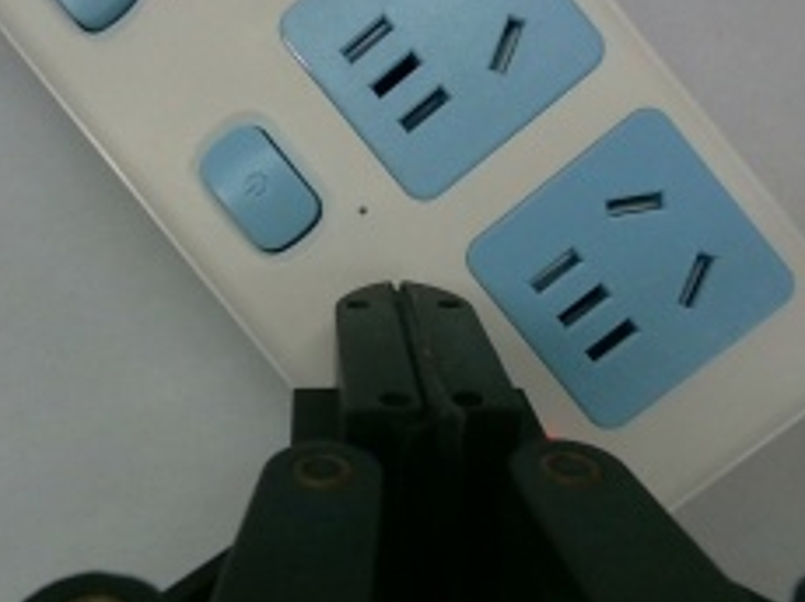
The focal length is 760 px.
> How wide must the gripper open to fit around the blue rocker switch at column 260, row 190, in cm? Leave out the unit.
1.2
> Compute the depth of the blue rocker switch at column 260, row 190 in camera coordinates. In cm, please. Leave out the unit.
10.9
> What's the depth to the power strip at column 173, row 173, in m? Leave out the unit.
0.112
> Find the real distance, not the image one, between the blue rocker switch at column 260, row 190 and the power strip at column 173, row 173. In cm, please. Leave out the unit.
1.4
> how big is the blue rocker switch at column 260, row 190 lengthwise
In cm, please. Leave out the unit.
1.9
